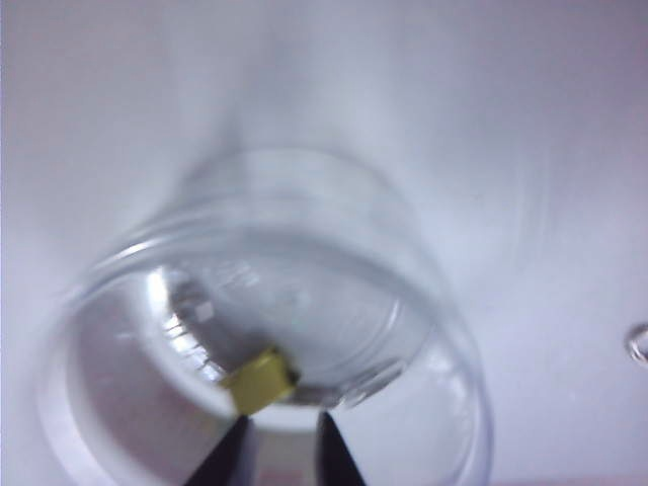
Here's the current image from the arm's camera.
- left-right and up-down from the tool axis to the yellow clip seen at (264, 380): left 2 cm / down 4 cm
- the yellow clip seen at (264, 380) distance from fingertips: 7 cm
